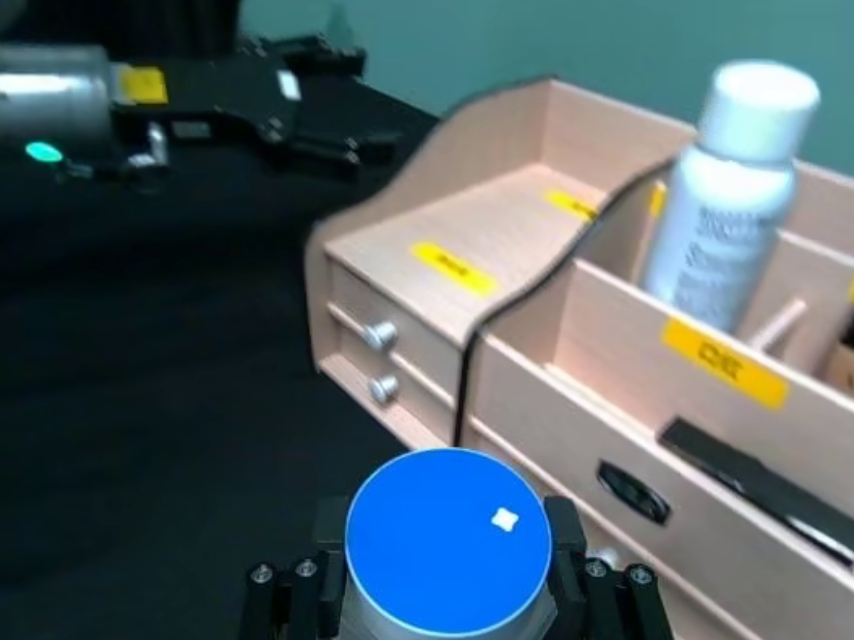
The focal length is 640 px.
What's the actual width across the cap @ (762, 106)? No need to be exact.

3 cm

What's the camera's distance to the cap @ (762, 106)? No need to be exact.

21 cm

